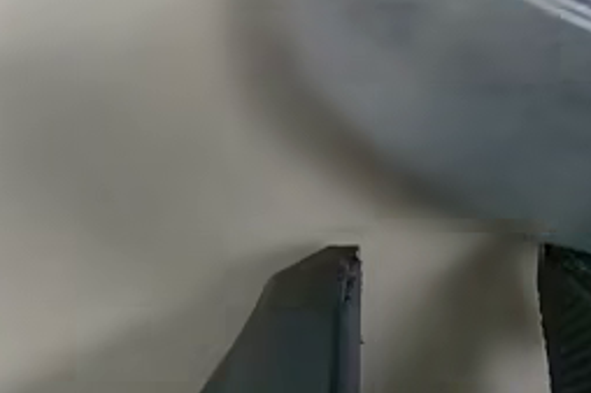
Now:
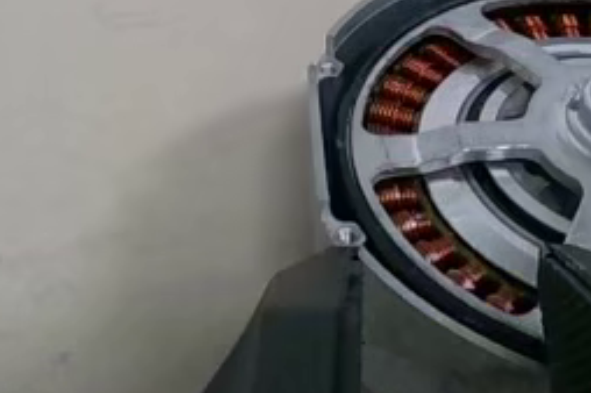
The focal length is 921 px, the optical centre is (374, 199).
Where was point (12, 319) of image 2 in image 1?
out of view
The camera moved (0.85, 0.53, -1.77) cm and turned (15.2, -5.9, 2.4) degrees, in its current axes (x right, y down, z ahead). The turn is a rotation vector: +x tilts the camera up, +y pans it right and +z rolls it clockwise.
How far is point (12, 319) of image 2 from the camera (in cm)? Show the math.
Match in image 1: out of view, so can't triangulate
Depth by eye ≈ 13.0 cm
